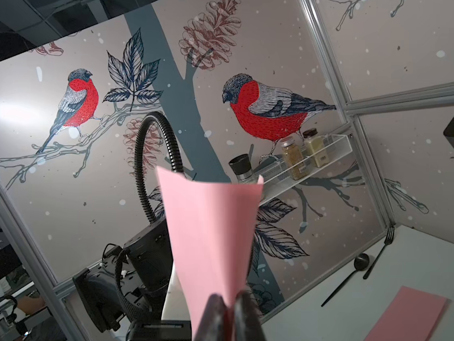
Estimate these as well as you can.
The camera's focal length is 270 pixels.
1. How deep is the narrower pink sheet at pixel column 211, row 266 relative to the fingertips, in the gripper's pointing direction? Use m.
0.008 meters
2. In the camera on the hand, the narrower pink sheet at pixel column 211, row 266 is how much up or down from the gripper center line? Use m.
0.009 meters up
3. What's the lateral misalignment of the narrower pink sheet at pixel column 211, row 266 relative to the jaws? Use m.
0.006 meters to the left
